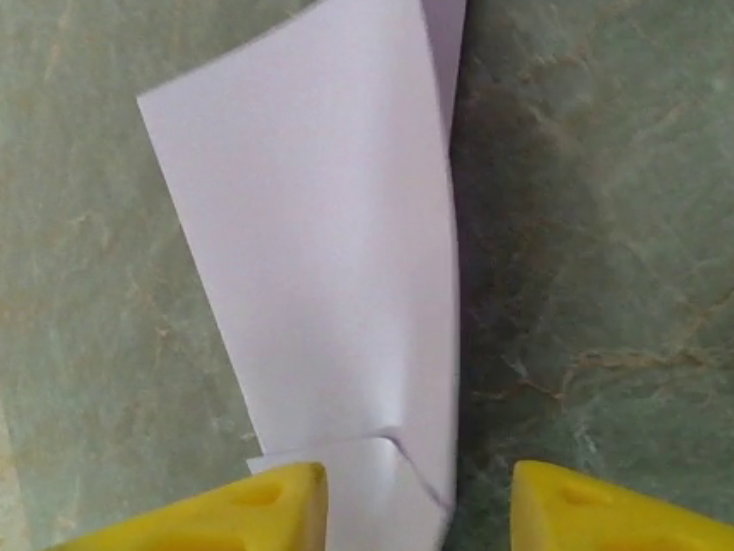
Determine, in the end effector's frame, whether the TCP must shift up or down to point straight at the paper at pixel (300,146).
It's up.
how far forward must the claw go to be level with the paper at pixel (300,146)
Approx. 3 in.
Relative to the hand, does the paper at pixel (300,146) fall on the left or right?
The answer is left.
